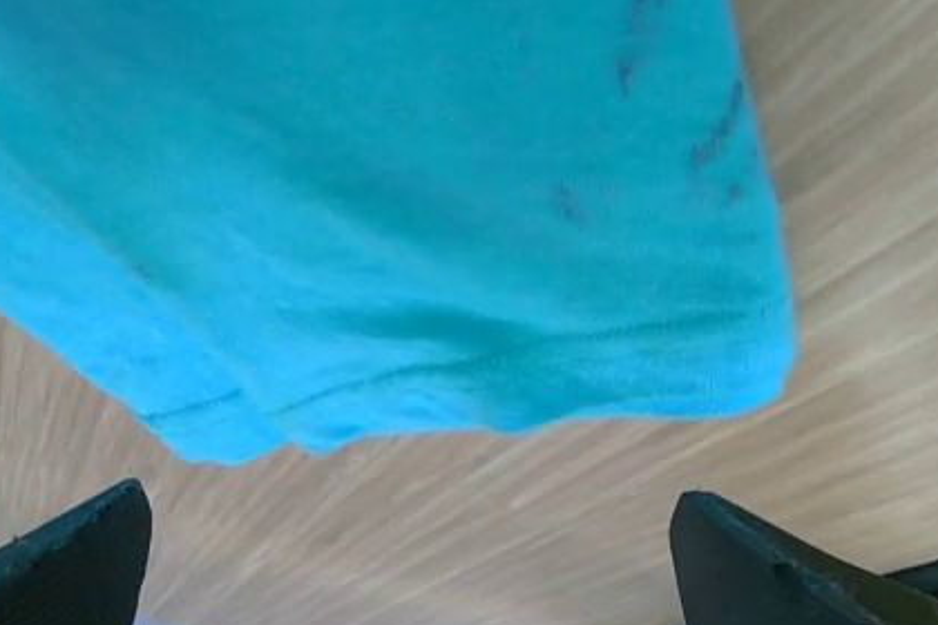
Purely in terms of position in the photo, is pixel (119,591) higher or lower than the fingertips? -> lower
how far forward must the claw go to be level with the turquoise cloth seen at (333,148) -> about 2 inches
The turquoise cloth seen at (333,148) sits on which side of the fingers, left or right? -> left
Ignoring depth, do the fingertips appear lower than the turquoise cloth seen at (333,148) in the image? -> yes
